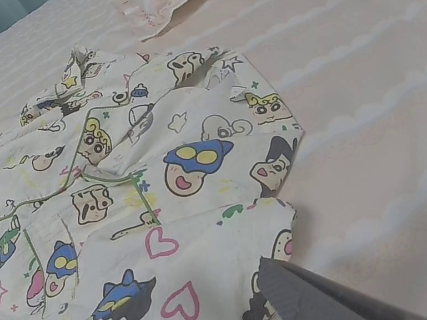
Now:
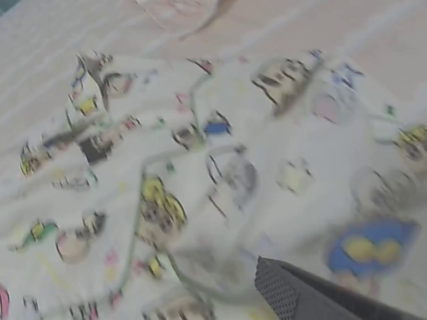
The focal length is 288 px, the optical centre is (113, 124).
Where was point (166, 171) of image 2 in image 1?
[103, 116]
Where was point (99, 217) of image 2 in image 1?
[61, 148]
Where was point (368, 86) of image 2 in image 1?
[244, 70]
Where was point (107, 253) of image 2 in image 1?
[62, 167]
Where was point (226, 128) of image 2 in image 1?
[145, 93]
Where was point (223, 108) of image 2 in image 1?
[145, 82]
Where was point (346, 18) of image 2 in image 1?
[257, 27]
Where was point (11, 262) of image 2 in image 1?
[3, 178]
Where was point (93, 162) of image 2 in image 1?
[65, 115]
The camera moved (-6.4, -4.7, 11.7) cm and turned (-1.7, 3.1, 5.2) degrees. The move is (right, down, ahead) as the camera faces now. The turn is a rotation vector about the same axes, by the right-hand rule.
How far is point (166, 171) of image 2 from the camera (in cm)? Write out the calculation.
In image 1: (103, 116)
Lens distortion: small
With the camera's turn undone = (103, 116) rotated by (1.7, -3.1, -5.2) degrees = (86, 109)
Disparity in x = 86 − 166 = -80 px
Pixels from centre = 86 − 113 = -27 px
Depth = (focal length × move right − pixels from centre × move ahead) / disparity = (288 × (-6.4) − (-27) × 11.7) / (-80) = (-1843.2 − (-315.9)) / (-80) = -1527.3 / (-80) = 19.1 cm
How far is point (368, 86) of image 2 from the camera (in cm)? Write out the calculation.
In image 1: (244, 70)
Lens distortion: too large to triangulate
Depth ≈ 15.7 cm
